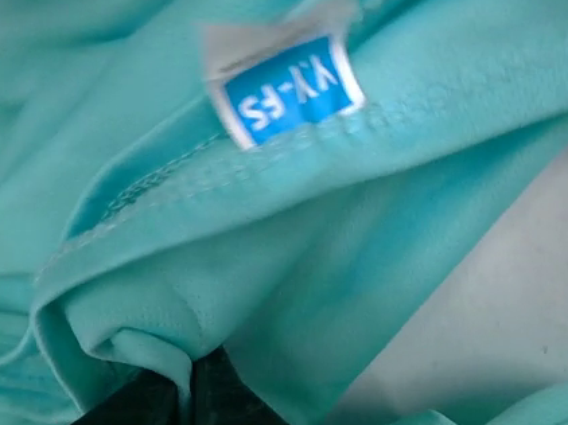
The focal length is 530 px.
* **fingertip distance (the white-and-blue label near <306, 85>) (centimeters):** 7.8
